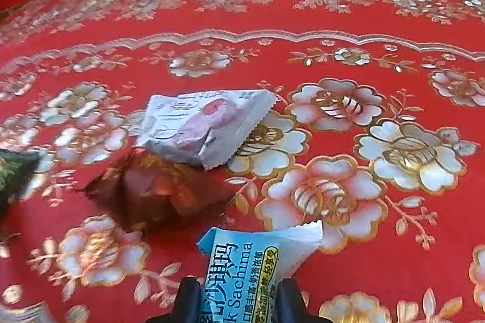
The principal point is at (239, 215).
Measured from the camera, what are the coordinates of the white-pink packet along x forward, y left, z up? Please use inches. 7.2, 0.7, 1.8
